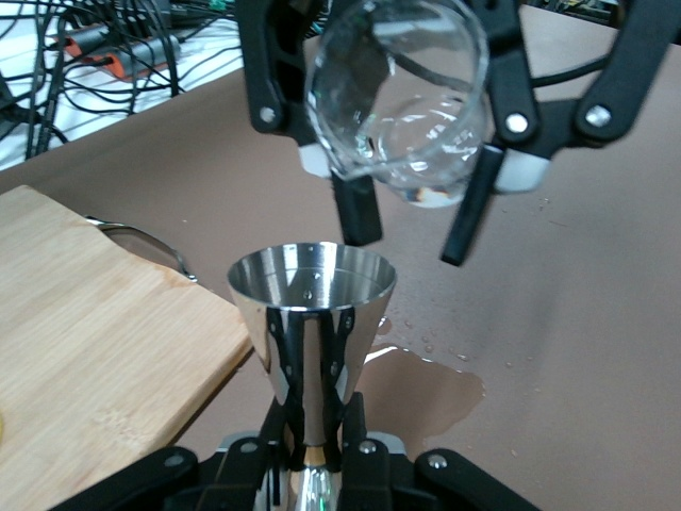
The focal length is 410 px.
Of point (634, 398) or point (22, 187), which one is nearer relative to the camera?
point (634, 398)

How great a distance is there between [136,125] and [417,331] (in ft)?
1.21

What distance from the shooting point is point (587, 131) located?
11.8cm

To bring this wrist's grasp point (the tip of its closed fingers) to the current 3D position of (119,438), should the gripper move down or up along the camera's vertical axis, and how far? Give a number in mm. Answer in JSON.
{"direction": "down", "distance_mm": 28}

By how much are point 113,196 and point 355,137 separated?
0.30 metres

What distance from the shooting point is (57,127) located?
1.434 ft

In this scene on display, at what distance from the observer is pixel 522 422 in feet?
0.83

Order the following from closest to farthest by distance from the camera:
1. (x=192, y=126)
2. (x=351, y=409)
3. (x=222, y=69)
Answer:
(x=351, y=409) → (x=192, y=126) → (x=222, y=69)

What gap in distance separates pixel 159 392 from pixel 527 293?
273 mm

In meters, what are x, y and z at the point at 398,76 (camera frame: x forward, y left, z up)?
(0.134, -0.018, 0.060)

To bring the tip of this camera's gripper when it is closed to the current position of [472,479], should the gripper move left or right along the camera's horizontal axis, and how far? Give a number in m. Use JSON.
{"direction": "right", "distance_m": 0.042}

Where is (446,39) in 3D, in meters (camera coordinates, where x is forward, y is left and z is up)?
(0.122, -0.030, 0.065)

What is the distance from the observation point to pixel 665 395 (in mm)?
276

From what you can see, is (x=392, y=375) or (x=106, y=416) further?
(x=392, y=375)

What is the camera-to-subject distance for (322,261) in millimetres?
137

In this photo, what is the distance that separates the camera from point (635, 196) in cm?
44.1

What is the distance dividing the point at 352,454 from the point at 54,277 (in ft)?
0.84

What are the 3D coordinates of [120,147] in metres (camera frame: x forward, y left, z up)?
(0.409, 0.223, 0.112)

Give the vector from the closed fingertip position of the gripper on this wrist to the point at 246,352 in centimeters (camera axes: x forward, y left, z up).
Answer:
(9.7, 5.2, 0.3)

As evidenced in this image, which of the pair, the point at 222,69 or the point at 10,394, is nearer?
the point at 10,394

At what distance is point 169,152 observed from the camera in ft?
1.35

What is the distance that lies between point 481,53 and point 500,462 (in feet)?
0.71

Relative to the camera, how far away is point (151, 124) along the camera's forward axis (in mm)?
445

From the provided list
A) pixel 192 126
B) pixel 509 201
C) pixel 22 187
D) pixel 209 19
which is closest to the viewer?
pixel 22 187

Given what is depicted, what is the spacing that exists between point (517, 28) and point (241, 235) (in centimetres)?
26.5

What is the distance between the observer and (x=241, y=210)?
0.36m

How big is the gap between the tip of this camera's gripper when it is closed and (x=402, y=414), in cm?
10.2
